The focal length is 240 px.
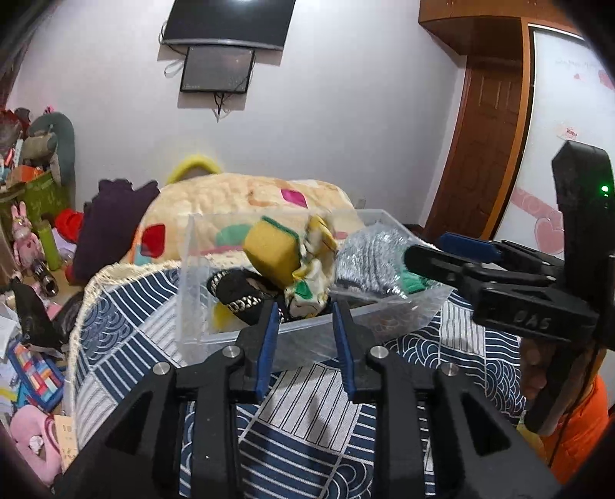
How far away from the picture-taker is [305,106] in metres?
1.34

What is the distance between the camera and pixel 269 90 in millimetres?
1203

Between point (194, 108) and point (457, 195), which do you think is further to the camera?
point (457, 195)

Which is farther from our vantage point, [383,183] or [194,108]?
[383,183]

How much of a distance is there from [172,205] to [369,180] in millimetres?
1608

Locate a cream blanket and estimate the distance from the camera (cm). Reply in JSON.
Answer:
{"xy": [246, 196], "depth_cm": 68.2}

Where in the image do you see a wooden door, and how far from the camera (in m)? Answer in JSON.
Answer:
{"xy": [484, 127], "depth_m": 1.458}

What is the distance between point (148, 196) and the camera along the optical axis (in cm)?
59.8

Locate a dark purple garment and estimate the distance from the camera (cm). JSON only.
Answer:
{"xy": [112, 223], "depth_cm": 46.8}

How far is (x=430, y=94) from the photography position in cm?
157.6

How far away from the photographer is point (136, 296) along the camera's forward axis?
0.22 m

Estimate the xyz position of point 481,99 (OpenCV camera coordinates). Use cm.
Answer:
(159.3, -136.8, 140.3)

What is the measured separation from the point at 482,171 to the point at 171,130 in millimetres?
2395

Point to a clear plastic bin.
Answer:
[192,307]

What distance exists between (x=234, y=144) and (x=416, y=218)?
1.95 metres

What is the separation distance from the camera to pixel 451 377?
0.198 feet

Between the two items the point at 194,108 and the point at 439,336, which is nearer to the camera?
the point at 439,336

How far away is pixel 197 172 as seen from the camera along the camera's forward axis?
1.30 m

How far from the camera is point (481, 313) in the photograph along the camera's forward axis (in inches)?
3.28

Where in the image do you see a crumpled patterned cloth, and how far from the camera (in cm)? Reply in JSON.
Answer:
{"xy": [313, 269], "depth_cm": 17.1}

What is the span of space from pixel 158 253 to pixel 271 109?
3.917 feet

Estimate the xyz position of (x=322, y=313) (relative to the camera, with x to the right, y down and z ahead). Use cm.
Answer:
(1.0, 4.7, 16.4)
